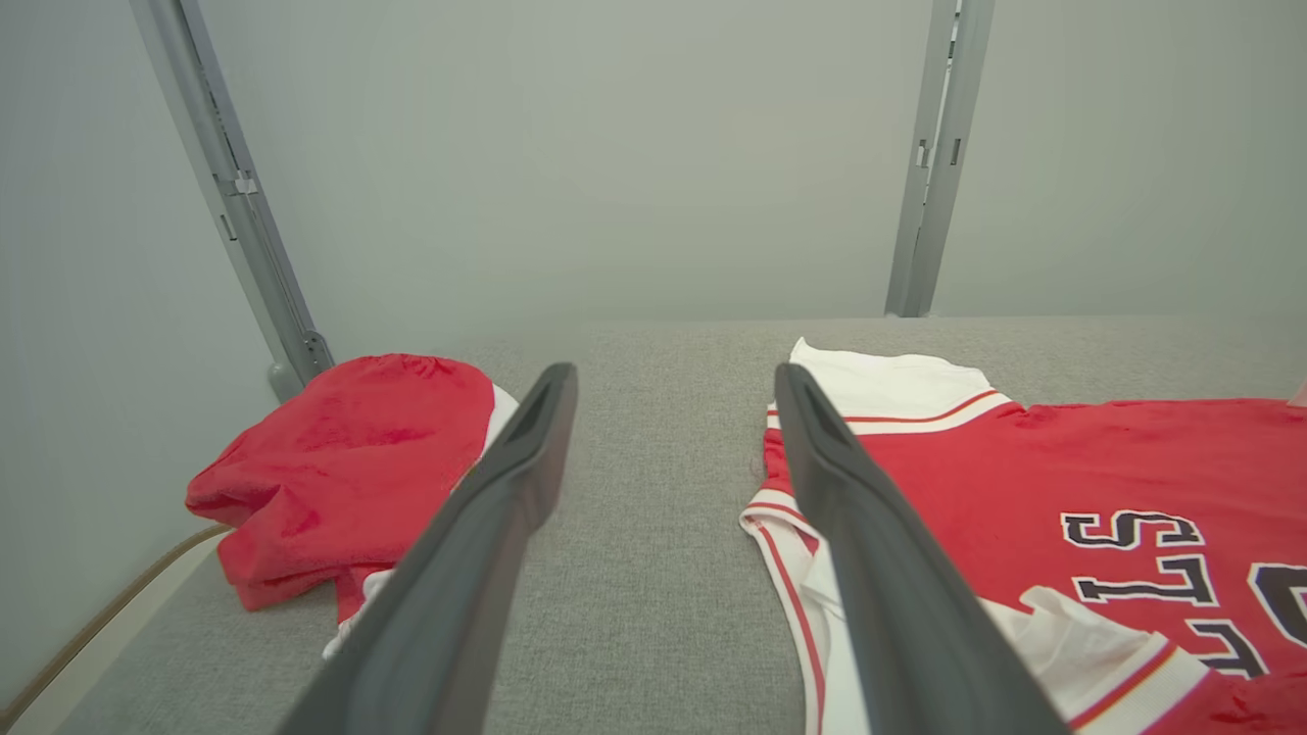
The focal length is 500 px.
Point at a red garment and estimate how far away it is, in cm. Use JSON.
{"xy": [329, 483], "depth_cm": 25.9}
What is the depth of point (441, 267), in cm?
79.7
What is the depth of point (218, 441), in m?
0.62
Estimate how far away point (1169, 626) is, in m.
0.20
